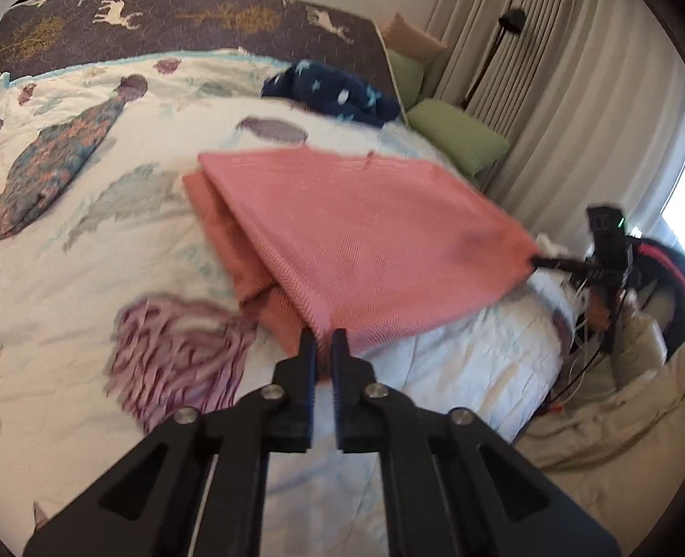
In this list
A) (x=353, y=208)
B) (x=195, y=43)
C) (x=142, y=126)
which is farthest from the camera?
(x=195, y=43)

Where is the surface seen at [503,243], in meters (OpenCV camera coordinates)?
(0.214, -0.044, 0.328)

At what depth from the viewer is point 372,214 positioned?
0.830 feet

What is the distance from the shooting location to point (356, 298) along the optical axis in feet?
0.55

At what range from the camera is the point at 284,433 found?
6.5 centimetres

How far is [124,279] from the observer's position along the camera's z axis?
5.72 inches

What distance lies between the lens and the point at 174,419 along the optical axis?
0.06 meters

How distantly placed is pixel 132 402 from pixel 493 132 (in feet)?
4.73

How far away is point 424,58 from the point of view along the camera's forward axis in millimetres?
1218

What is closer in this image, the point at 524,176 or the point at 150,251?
the point at 150,251

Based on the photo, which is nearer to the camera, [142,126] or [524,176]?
[142,126]

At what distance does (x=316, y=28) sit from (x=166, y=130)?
1.08m

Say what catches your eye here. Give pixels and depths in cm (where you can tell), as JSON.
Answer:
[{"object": "coral-pink woven cloth", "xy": [371, 234], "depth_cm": 23.0}, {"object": "white patterned quilt", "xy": [62, 271]}]

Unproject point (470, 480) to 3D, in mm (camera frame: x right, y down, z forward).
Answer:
(28, 44, 44)

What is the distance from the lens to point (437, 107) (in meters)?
1.23

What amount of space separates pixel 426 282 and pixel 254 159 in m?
0.20

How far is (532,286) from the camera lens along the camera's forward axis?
13.11 inches

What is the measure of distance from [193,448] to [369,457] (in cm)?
11.1
